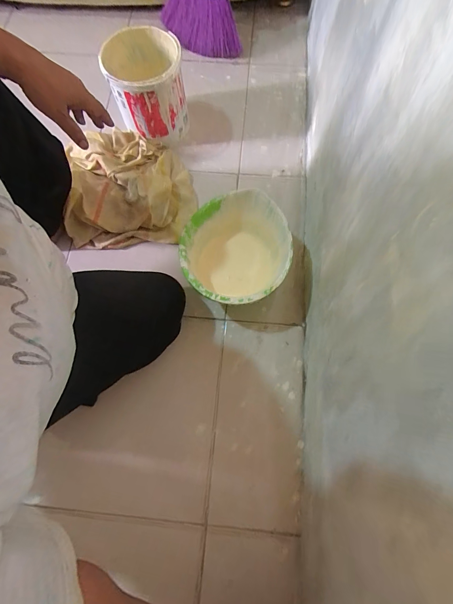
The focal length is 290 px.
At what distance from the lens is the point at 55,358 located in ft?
0.860

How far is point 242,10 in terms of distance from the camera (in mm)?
1025

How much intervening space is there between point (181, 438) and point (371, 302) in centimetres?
47.3

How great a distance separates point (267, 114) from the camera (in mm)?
973

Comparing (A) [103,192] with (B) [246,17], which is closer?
(A) [103,192]

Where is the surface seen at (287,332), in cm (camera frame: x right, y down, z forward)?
(13.8, 7.0, 66.7)

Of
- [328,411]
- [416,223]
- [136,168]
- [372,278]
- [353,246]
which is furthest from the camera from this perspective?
[136,168]

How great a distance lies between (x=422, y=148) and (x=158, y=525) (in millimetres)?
720

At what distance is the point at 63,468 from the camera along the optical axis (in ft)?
1.957

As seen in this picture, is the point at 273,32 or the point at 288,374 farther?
the point at 273,32

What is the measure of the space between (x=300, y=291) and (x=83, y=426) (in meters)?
0.572

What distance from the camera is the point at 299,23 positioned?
1031 millimetres

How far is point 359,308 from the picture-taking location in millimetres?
402

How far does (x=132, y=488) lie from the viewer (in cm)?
59.4

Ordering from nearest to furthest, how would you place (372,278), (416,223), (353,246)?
(416,223) < (372,278) < (353,246)

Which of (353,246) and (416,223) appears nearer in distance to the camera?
(416,223)

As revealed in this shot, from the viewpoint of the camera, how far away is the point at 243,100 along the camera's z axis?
0.891 meters

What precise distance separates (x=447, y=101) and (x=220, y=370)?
1.802ft

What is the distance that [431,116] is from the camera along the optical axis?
273mm

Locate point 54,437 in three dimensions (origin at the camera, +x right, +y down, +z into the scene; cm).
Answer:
(-35.9, 28.3, 61.5)

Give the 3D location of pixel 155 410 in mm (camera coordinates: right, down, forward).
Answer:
(-160, 246, 666)

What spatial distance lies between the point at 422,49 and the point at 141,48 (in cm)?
72.8

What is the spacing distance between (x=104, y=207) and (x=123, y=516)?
0.696m
